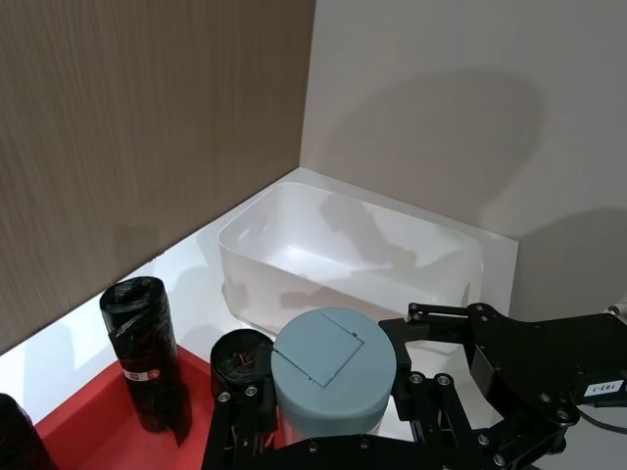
> Find the depth of the point at (271, 348).
(A) 50 mm (B) 176 mm (C) 94 mm
B
> If I'm looking through this camera, how far away is the point at (609, 229)?
(A) 360 mm (B) 646 mm (C) 1157 mm (D) 2073 mm
B
> Based on this photo, what's the distance between the point at (298, 38) and the point at (163, 443)?
(A) 327 mm (B) 663 mm
B
> What depth does the camera see the point at (163, 443) at?
(A) 1724 mm (B) 359 mm (C) 605 mm (D) 1021 mm
B
> Find the distance between the point at (540, 139) and the camera.
(A) 2770 mm (B) 639 mm (C) 1330 mm (D) 5769 mm
B
> Please determine how far apart the point at (540, 139) and the point at (271, 348) are.
(A) 218 mm (B) 642 mm (C) 374 mm
B
> At what distance from the camera does the point at (297, 248) appear?
(A) 1207 mm (B) 4520 mm (C) 623 mm (D) 2335 mm
C
